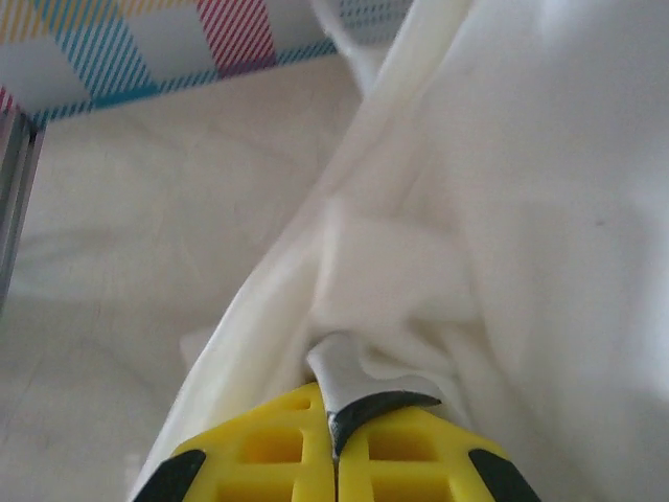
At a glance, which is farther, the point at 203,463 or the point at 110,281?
the point at 110,281

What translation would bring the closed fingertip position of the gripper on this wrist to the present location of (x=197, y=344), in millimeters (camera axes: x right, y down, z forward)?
(-103, 36, 222)

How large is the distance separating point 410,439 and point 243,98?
19.61 inches

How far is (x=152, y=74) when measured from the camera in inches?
21.80

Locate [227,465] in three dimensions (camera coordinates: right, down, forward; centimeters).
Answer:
(-1.5, 3.2, 6.1)

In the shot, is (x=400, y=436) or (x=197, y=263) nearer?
(x=400, y=436)

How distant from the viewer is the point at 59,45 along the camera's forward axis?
496 millimetres

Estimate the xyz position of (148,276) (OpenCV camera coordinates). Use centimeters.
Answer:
(-15.7, 2.1, 35.7)

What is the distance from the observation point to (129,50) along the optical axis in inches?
20.58

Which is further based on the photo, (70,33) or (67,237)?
(70,33)

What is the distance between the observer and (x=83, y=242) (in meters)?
0.39

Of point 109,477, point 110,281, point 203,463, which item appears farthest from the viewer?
point 110,281

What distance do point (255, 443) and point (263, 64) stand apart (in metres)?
0.61

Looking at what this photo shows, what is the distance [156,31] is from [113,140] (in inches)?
6.19

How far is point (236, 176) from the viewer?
421mm

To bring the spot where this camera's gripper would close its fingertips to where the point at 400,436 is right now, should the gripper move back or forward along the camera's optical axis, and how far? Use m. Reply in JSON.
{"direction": "back", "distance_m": 0.021}

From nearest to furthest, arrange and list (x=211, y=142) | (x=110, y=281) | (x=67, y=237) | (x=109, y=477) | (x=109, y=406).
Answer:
(x=109, y=477)
(x=109, y=406)
(x=110, y=281)
(x=67, y=237)
(x=211, y=142)

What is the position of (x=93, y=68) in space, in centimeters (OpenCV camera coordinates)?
(-30.6, -23.8, 52.6)

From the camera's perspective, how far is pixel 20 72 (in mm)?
505

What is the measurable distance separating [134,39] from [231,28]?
4.83 inches

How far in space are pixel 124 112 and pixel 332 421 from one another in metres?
0.54

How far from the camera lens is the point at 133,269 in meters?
0.36

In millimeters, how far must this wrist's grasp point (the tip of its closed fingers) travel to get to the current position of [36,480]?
285

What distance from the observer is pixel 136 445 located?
0.28m

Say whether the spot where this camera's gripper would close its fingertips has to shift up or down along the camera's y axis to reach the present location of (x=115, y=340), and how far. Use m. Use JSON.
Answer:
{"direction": "down", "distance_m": 0.035}

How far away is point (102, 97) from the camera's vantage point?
55.8 centimetres

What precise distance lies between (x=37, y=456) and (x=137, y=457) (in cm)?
7.1
